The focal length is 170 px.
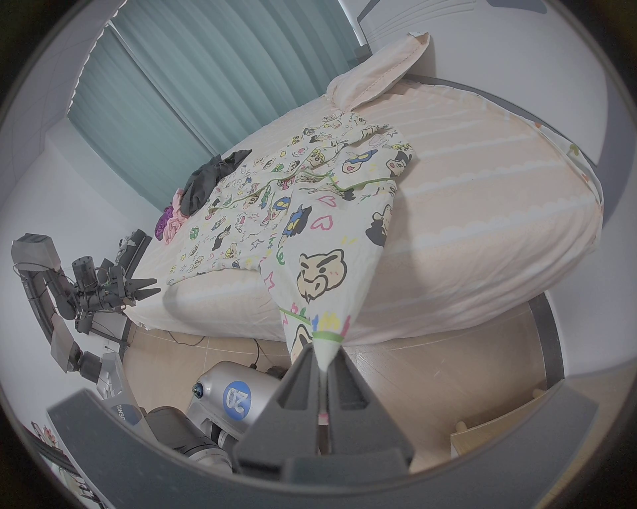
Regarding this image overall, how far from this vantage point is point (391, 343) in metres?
0.472

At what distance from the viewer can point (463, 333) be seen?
37.9cm

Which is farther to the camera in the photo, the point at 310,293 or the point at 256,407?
the point at 256,407

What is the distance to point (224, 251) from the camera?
30.5 cm

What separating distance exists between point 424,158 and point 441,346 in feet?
1.601

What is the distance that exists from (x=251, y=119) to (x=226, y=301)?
1.797 meters

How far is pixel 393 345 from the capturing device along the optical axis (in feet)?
1.528

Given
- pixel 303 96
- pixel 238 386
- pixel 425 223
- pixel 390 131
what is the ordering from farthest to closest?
1. pixel 303 96
2. pixel 238 386
3. pixel 390 131
4. pixel 425 223

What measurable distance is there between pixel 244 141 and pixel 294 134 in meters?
0.881

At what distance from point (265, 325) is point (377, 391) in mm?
414

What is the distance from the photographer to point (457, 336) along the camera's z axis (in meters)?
0.386

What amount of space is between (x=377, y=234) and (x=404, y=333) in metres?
0.263

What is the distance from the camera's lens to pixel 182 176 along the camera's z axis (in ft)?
5.499

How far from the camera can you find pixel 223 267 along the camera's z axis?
11.18 inches

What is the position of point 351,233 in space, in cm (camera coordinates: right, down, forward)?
(2.2, -1.4, 11.2)

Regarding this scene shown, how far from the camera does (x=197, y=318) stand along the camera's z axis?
0.326 meters

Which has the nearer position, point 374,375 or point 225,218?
point 225,218

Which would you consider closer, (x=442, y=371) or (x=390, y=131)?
(x=390, y=131)

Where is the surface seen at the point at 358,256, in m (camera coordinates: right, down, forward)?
(0.023, 0.001, 0.097)

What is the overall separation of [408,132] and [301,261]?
1.135ft

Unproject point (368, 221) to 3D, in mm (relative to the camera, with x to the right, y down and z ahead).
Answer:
(35, -24, 117)

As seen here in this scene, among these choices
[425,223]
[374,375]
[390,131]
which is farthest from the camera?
[374,375]

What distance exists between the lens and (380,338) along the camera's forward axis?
291mm
